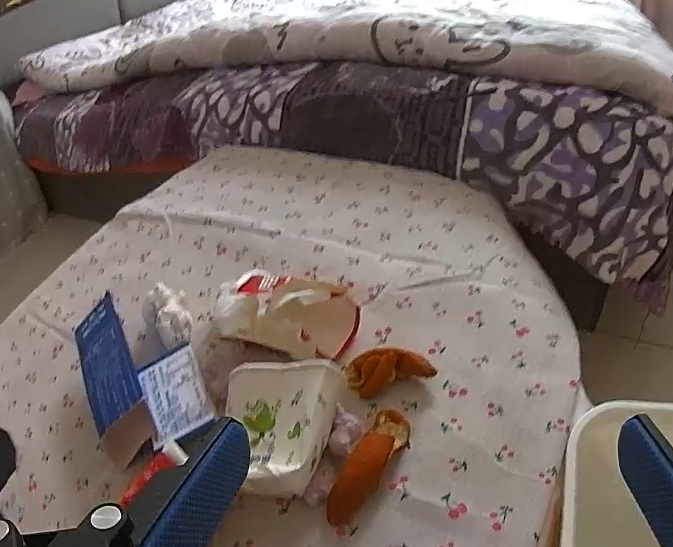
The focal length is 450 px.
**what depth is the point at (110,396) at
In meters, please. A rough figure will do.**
0.29 meters.

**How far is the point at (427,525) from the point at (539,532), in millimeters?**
66 millimeters.

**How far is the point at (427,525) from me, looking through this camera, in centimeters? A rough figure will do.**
23 centimeters.

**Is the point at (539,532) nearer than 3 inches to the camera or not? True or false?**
False.

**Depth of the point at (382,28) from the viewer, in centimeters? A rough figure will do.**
61 centimeters.

